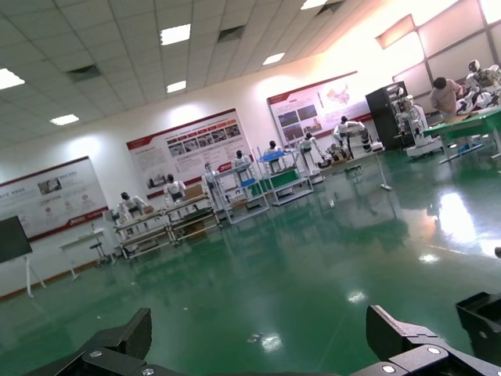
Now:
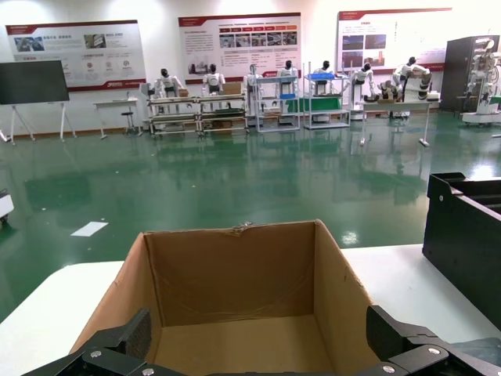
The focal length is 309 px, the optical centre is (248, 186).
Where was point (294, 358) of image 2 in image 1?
out of view
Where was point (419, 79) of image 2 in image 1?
[359, 136]
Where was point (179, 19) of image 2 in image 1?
[127, 143]
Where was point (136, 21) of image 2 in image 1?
[87, 157]
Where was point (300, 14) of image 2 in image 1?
[235, 109]
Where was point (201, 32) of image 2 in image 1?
[151, 149]
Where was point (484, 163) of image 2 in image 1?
[446, 191]
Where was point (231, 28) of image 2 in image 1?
[177, 138]
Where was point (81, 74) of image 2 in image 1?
[40, 221]
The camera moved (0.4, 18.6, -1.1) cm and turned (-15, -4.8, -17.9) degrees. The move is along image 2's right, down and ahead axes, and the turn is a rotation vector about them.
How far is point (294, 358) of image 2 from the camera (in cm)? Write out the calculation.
In image 1: out of view, so can't triangulate
Estimated depth ≈ 39.1 cm
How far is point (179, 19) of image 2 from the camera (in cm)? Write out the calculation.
In image 1: (127, 143)
Lens distortion: small
With the camera's turn undone = (127, 143) rotated by (15, 4.8, 17.9) degrees = (179, 24)
Shift in y = 24 − 19 = 5 px, too small to triangulate
Estimated depth ≈ 703.9 cm
